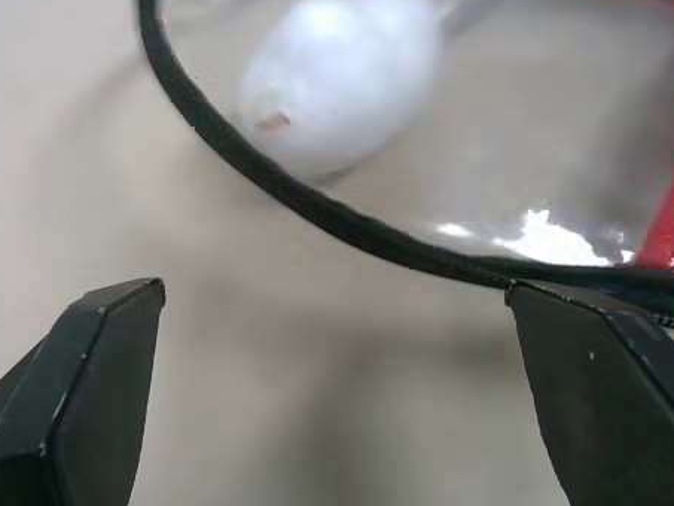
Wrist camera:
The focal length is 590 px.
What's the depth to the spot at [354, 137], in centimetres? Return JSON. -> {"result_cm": 14.2}
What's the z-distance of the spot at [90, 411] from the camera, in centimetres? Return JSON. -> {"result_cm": 6.4}
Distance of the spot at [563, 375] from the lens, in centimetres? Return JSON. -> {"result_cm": 8.8}
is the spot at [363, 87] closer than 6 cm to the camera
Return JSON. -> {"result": false}
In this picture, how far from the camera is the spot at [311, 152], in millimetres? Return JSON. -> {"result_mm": 141}
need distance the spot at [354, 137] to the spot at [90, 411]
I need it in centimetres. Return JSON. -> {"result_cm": 9.6}
